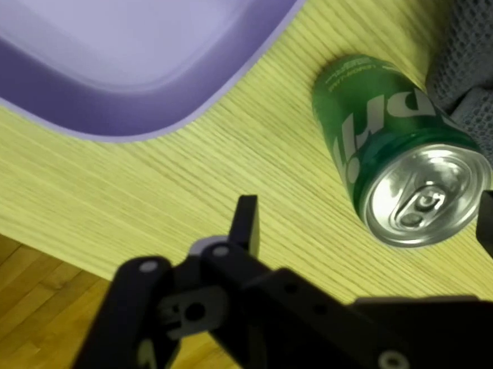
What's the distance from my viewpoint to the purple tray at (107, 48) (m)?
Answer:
0.217m.
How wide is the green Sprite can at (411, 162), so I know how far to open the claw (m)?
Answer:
0.056m.
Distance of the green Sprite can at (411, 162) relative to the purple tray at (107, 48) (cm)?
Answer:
16.6cm.
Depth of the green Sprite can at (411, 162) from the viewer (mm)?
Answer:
164mm.
